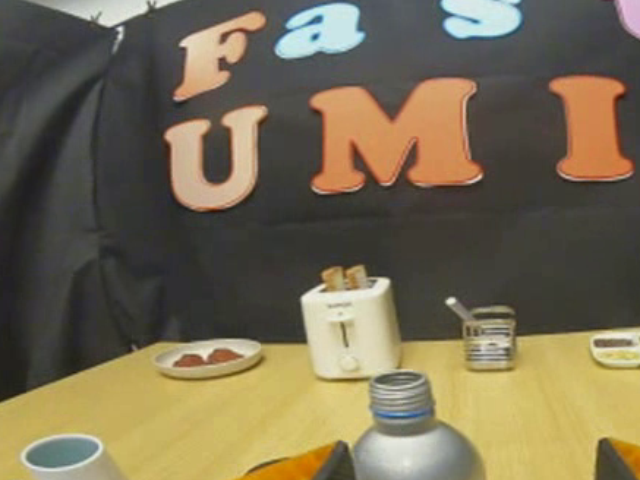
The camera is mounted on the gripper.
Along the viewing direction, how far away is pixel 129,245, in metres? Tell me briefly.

In this image, the depth of pixel 129,245 is roughly 1.235 m.

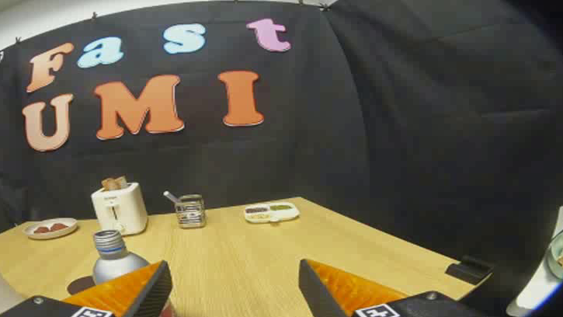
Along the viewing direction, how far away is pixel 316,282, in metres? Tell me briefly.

In this image, the depth of pixel 316,282 is roughly 0.116 m.

